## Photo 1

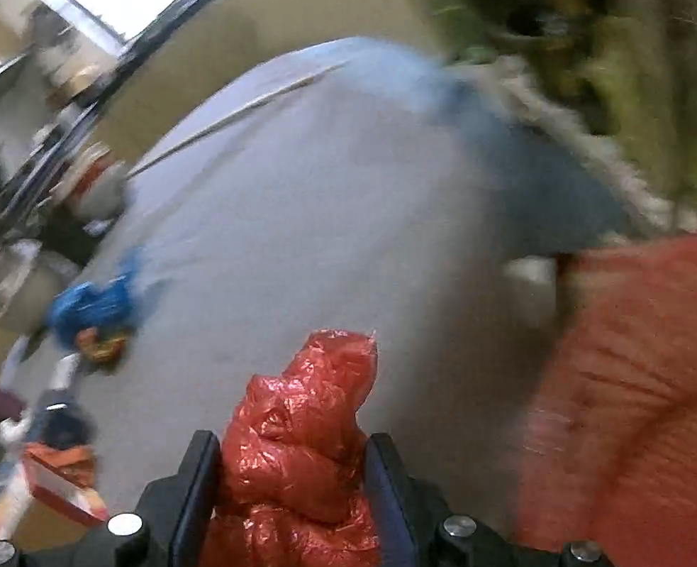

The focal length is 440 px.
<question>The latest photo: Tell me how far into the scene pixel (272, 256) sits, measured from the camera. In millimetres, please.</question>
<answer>289</answer>
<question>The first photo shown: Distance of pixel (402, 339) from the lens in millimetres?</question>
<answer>189</answer>
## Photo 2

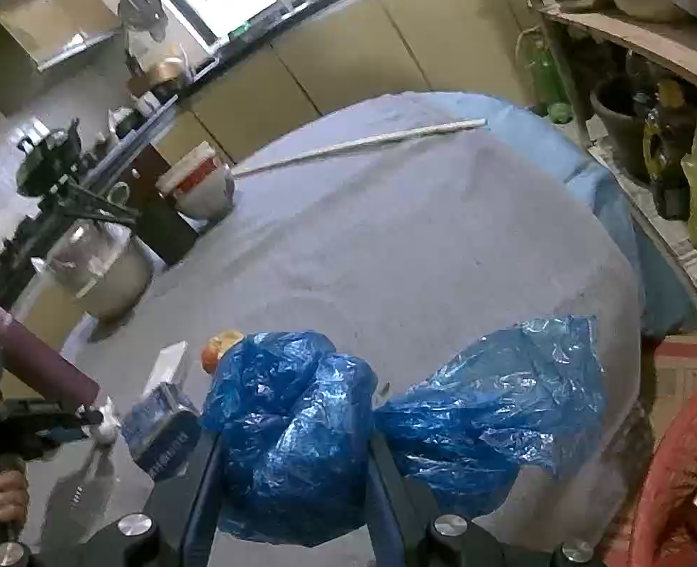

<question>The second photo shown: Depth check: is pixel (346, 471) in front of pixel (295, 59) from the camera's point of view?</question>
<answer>Yep</answer>
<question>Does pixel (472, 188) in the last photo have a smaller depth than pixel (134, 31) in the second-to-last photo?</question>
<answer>Yep</answer>
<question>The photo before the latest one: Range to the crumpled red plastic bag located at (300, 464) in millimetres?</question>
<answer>104</answer>
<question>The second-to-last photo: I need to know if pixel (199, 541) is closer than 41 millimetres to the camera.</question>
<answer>Nope</answer>
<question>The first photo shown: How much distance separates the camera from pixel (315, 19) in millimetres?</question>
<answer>1341</answer>
